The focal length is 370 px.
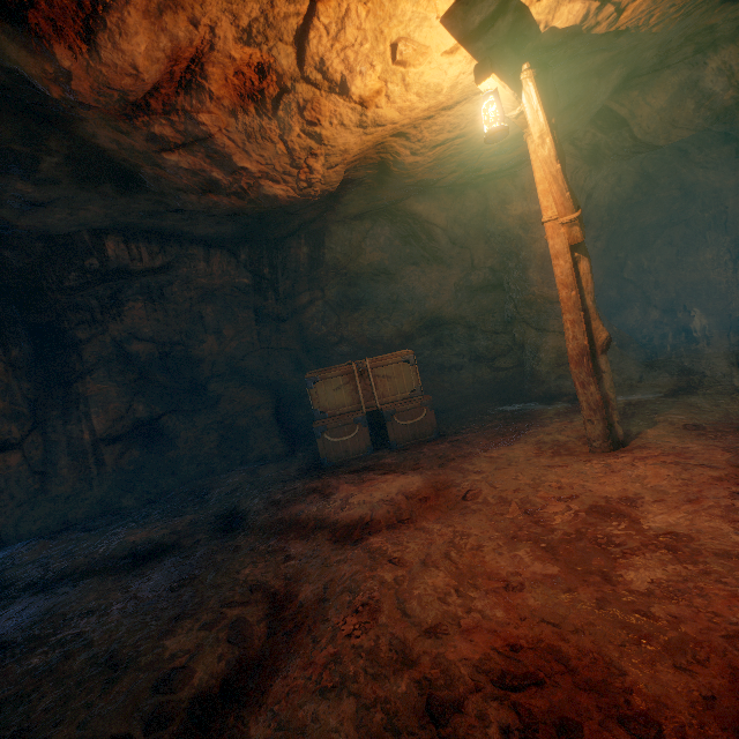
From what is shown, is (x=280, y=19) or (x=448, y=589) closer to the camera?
(x=448, y=589)

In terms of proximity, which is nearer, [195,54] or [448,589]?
[448,589]

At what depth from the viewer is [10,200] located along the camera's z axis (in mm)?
5391

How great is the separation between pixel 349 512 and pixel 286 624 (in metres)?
1.74

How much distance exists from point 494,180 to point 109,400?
30.3 feet

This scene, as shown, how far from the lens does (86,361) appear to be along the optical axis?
7.73 meters

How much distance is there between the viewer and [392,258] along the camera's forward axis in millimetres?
9859

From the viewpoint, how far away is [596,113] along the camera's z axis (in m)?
6.66

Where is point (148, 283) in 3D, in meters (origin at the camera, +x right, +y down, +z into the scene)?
(-4.81, -1.87, 8.04)

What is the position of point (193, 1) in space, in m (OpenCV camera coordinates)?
(-1.44, -3.00, 3.02)

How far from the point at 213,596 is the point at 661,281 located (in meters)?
17.1

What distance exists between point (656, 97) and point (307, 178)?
6.24 metres

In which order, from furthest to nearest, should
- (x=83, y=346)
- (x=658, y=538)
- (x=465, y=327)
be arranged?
(x=465, y=327)
(x=83, y=346)
(x=658, y=538)

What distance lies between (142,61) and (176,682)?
15.4ft

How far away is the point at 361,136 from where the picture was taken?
4.72 m

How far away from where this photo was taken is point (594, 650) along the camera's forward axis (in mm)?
1871

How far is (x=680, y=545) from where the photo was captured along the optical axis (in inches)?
101

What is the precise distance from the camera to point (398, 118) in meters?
4.52

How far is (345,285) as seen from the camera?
10750 mm

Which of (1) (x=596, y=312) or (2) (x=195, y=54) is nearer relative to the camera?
(2) (x=195, y=54)

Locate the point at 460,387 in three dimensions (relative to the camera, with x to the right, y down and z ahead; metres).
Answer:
(2.48, 0.49, 10.09)

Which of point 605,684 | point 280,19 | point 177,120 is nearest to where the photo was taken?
point 605,684

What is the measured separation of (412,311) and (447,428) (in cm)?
391
